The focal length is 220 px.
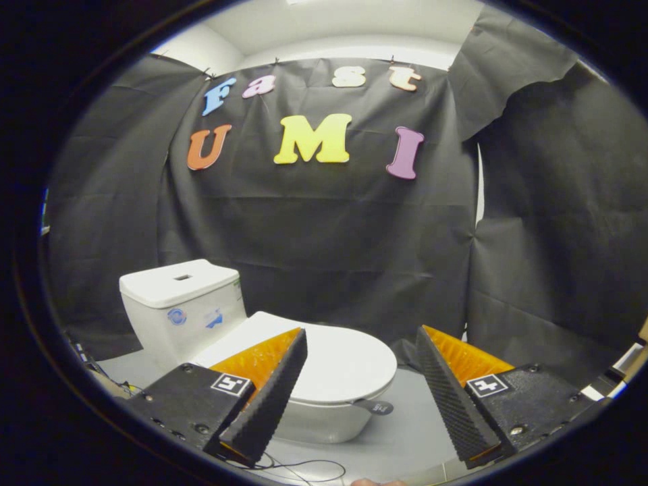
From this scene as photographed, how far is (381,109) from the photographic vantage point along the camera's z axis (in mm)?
947

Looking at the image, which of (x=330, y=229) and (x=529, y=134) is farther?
(x=330, y=229)

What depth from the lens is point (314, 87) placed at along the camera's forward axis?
1.022 meters

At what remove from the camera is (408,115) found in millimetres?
930

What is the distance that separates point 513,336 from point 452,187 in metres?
0.809

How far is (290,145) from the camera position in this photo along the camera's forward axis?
3.486 ft

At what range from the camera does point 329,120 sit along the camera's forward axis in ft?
3.316

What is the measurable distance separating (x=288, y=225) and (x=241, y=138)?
715mm

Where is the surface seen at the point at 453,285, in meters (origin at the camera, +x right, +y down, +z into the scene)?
(0.614, 0.241, 0.896)

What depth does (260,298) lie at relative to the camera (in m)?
1.212

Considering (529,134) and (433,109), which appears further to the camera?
(433,109)

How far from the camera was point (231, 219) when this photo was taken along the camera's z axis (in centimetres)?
117.5

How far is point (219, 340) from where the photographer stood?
19.43 inches

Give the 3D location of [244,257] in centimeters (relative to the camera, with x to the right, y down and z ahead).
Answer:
(-46.5, 9.2, 119.3)

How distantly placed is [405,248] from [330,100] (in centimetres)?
107.6

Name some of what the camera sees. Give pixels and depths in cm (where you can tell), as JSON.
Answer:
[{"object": "toilet", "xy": [258, 331], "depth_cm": 56.9}, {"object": "black cloth wall", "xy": [360, 256], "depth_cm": 110.2}, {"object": "tank", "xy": [181, 304]}]

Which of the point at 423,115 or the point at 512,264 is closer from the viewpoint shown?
the point at 512,264

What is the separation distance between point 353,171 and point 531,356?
119.8cm
